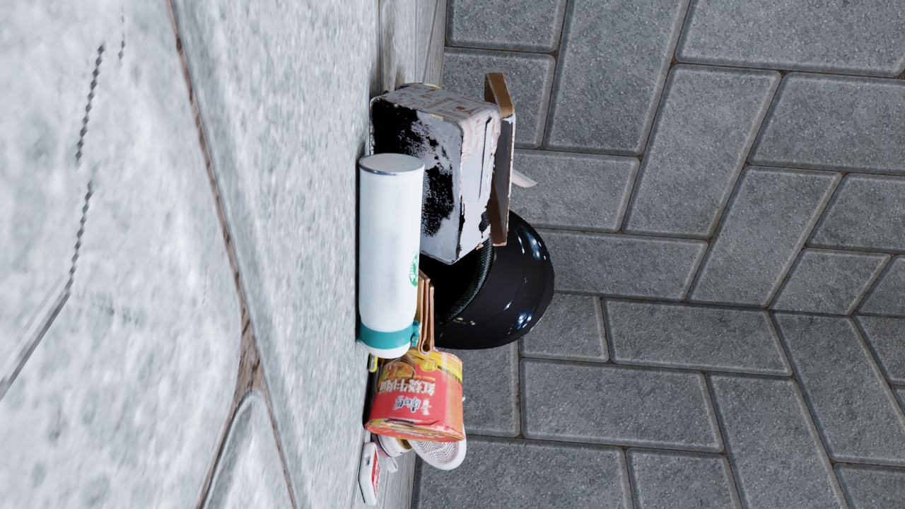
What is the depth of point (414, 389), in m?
0.842
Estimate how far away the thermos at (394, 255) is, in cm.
70.3
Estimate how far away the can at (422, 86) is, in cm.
100.8
